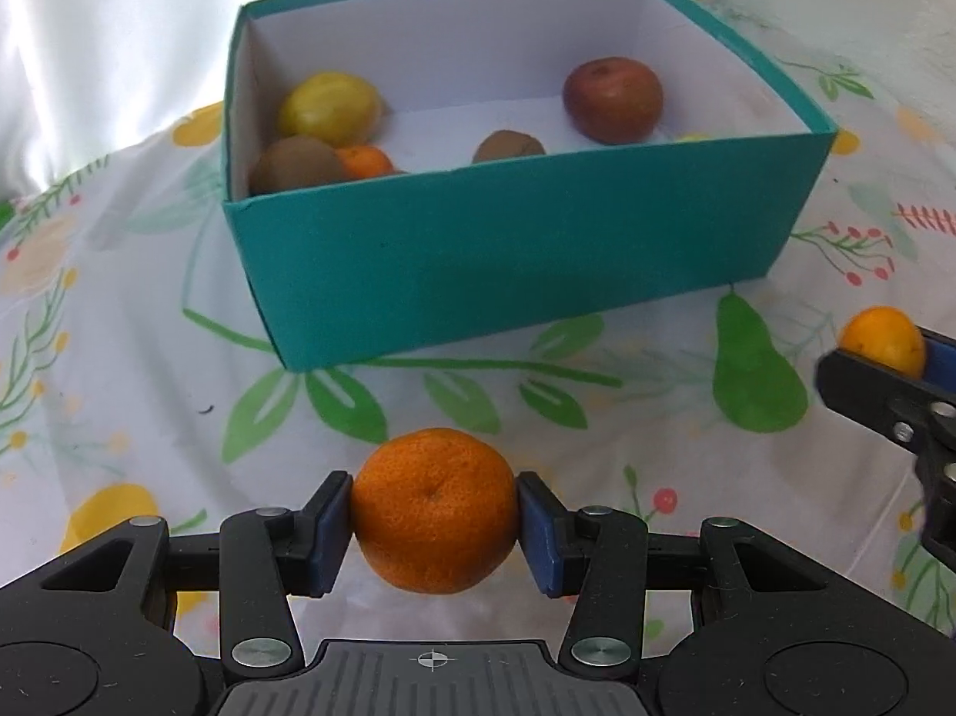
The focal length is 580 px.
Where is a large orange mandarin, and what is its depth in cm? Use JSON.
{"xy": [433, 510], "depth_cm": 12.2}
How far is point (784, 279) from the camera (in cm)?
29.9
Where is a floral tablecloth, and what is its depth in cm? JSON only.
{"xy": [6, 331], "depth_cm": 28.8}
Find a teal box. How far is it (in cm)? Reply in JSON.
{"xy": [506, 239], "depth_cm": 22.3}
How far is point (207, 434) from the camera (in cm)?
25.1
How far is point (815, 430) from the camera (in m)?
0.243
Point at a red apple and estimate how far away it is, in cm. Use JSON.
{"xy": [614, 98], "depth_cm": 32.9}
